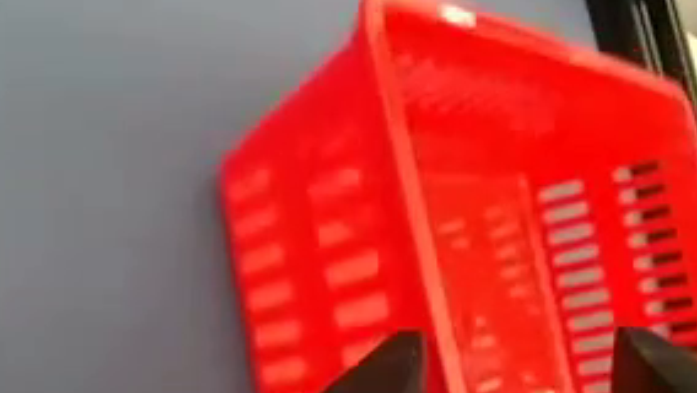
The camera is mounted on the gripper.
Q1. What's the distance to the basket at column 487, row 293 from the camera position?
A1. 21.5 cm

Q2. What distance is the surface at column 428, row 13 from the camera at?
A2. 13.7 cm

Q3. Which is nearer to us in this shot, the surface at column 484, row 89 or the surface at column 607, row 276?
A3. the surface at column 484, row 89

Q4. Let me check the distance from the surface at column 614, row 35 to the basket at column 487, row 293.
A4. 16.5 cm

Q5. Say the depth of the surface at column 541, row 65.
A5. 17.2 cm

